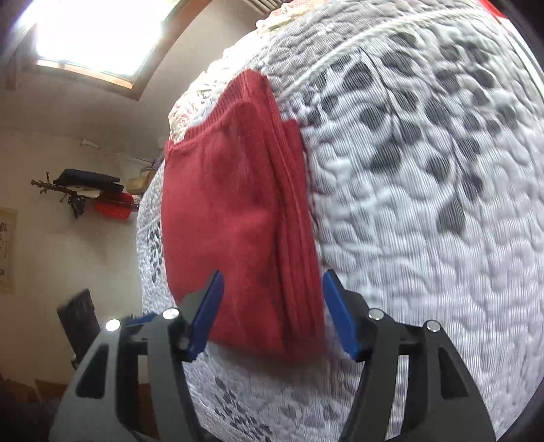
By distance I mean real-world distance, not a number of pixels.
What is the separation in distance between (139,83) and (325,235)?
2120 millimetres

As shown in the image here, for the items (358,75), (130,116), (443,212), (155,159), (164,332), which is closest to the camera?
(164,332)

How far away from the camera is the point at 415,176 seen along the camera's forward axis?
11.1 cm

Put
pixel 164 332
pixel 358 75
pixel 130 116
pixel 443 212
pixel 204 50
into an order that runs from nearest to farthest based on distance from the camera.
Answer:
pixel 164 332, pixel 443 212, pixel 358 75, pixel 204 50, pixel 130 116

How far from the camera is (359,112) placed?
5.51 inches

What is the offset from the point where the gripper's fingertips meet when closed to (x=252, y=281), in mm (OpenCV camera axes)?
(-17, 9, 27)

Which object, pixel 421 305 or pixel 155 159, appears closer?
pixel 421 305

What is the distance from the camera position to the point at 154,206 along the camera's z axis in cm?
52.0

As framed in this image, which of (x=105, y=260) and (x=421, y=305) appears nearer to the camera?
(x=421, y=305)

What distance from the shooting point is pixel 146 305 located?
47.9 centimetres

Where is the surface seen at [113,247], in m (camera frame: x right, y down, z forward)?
(-1.767, 0.276, 1.789)

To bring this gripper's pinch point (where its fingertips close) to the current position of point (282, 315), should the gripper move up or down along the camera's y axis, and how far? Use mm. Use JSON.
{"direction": "down", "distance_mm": 39}

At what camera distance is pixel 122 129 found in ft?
5.49

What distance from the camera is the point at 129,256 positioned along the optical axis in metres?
1.94

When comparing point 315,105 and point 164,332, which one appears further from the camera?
point 315,105

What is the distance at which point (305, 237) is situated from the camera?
15.9cm

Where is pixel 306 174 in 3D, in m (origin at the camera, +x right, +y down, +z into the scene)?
(0.028, -0.040, 0.170)

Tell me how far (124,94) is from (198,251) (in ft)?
7.08

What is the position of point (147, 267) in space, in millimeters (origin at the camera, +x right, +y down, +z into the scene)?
(-370, 133, 523)

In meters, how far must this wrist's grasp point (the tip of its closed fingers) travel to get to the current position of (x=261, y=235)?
0.04

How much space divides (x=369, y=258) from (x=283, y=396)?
0.570 feet

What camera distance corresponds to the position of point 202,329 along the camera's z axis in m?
0.08

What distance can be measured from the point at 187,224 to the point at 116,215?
7.221 feet

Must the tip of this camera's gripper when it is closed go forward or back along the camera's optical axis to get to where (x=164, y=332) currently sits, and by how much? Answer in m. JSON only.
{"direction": "back", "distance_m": 0.064}

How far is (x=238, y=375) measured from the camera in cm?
21.5

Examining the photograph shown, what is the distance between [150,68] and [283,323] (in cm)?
203.9

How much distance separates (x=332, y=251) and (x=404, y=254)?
5.4cm
